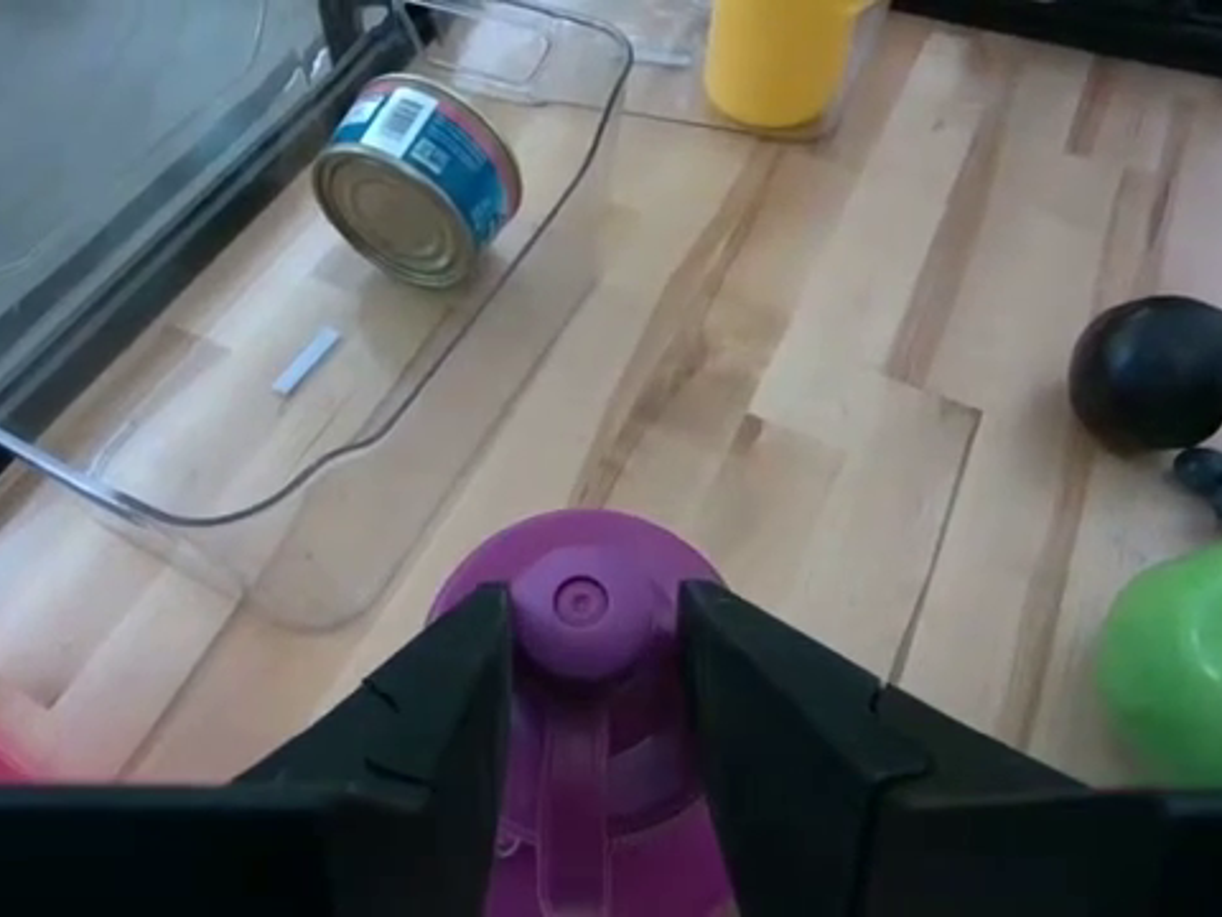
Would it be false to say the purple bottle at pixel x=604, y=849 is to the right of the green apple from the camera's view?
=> yes
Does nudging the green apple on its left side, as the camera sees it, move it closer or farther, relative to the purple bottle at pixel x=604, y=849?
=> farther
